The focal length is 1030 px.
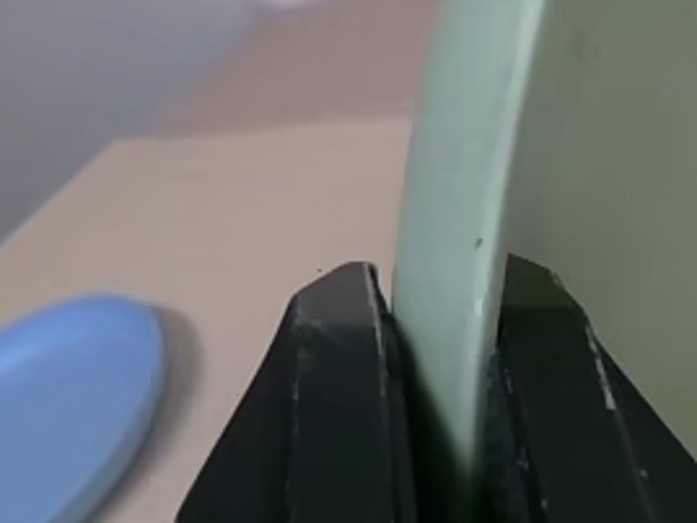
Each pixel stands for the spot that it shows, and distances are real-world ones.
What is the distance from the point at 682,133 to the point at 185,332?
0.392 metres

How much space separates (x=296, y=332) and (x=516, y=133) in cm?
2.1

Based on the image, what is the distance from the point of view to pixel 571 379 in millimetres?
70

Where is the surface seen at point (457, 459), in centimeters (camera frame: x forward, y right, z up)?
(7.1, 0.7, -1.4)

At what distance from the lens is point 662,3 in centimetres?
13.1

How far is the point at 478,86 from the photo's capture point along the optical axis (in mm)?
74

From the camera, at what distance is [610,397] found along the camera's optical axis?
0.069m

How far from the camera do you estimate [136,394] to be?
46.8cm

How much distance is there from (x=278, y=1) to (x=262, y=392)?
0.842m

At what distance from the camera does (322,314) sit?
7.6 cm

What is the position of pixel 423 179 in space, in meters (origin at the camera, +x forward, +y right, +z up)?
(0.078, 0.006, 0.006)

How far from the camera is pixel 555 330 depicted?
0.074 meters

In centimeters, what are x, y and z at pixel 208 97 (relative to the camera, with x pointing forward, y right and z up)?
(77.5, -10.6, 12.6)

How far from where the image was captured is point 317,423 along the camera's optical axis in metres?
0.067

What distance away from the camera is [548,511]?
2.46 inches

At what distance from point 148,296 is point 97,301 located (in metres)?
0.032
